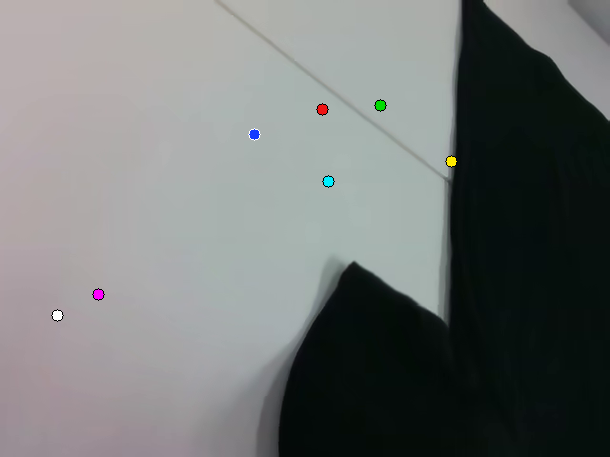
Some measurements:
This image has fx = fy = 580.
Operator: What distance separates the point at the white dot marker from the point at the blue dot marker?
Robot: 160 mm
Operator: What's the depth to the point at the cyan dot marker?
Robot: 374 mm
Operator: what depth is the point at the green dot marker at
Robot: 427 mm
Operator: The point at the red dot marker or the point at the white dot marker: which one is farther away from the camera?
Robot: the point at the red dot marker
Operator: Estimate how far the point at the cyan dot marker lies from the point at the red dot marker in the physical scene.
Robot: 58 mm
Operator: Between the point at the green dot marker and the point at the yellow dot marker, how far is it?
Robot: 73 mm
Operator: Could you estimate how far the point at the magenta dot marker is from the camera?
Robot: 265 mm
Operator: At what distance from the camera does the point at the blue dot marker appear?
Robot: 354 mm
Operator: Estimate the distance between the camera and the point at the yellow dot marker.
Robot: 450 mm
